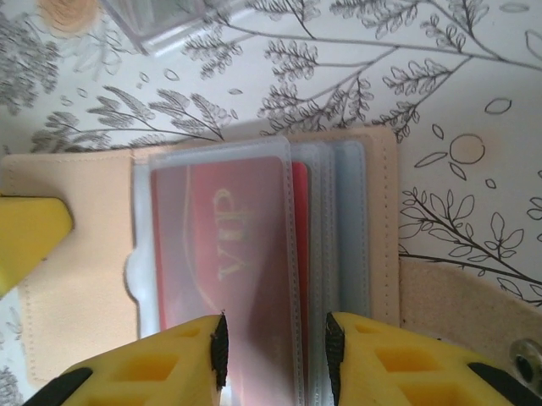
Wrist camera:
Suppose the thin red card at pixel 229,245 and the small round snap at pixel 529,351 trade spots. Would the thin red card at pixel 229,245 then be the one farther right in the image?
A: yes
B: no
A

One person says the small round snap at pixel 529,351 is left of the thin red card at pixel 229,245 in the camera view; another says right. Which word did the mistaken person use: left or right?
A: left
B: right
A

